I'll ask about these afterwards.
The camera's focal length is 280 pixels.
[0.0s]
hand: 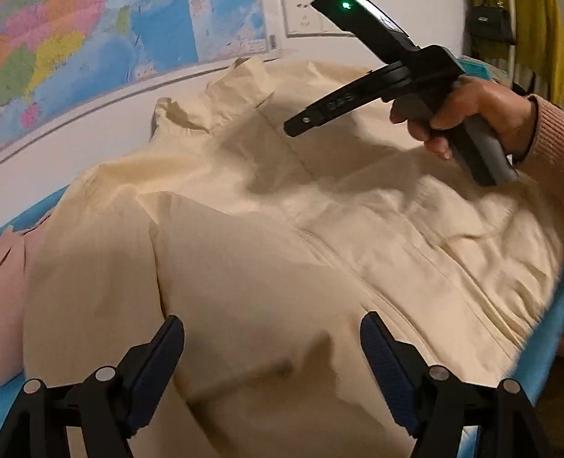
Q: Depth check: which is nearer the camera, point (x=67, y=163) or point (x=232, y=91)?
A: point (x=67, y=163)
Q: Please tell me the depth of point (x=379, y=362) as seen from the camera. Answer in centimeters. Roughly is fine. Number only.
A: 9
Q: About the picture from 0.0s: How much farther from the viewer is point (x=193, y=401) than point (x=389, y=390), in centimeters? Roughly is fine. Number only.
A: 4
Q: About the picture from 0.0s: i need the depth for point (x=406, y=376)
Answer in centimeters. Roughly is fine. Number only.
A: 7
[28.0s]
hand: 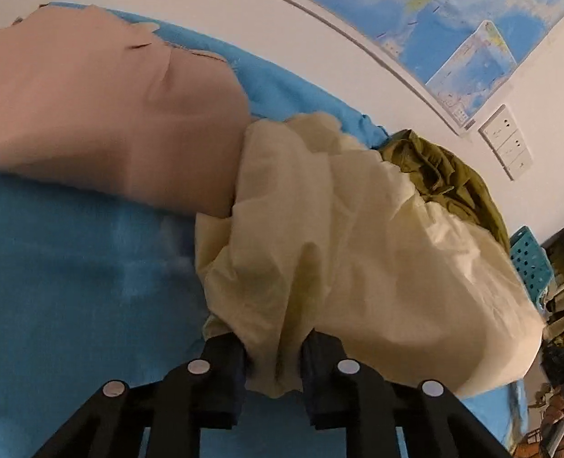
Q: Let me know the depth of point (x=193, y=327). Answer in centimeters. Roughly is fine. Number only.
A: 13
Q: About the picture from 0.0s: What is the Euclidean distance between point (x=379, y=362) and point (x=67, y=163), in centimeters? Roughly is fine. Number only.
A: 42
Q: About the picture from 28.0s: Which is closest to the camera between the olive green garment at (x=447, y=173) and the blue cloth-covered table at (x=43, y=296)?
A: blue cloth-covered table
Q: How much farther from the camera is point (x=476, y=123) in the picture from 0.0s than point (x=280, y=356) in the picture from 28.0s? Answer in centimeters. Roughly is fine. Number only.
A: 7
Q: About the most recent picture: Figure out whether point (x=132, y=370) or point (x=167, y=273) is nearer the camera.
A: point (x=132, y=370)
